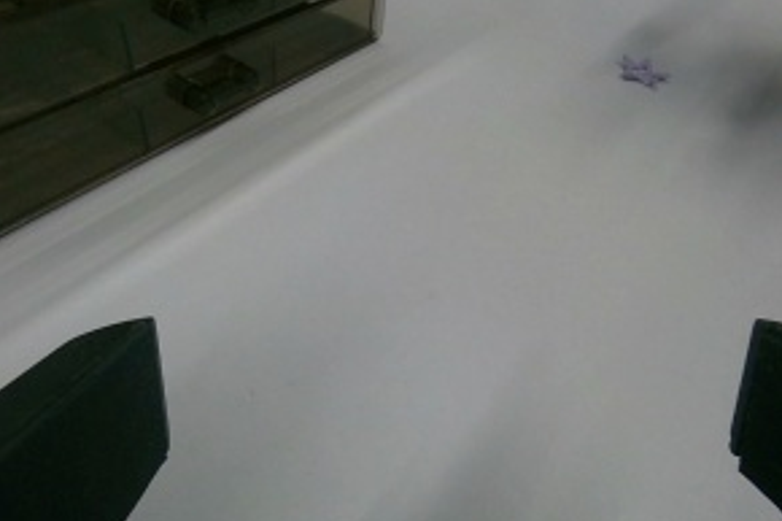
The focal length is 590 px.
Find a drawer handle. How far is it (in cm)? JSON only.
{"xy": [208, 90], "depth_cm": 23.8}
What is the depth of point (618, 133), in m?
0.297
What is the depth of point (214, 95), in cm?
23.8
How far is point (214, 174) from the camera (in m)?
0.239
